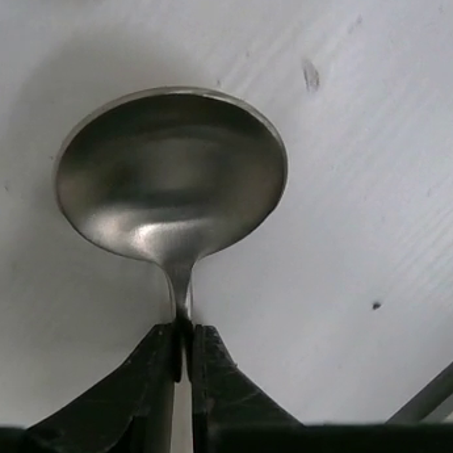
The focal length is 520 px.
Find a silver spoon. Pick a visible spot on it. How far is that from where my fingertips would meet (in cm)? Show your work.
Where the fingertips would meet: at (181, 335), depth ≈ 14.9 cm
Silver spoon: at (170, 173), depth ≈ 11.1 cm
Forward = object depth - fingertip depth = 11.1 - 14.9 = -3.8 cm
Right of the fingertips ≈ -0.1 cm
Down from the fingertips ≈ -3.9 cm
Straight-line distance = √(forward² + right² + down²) = √((-3.8)² + (-0.1)² + (-3.9)²) = 5.4 cm
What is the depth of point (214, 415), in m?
0.08
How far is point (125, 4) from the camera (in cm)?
10.2
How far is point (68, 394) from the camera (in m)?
0.15
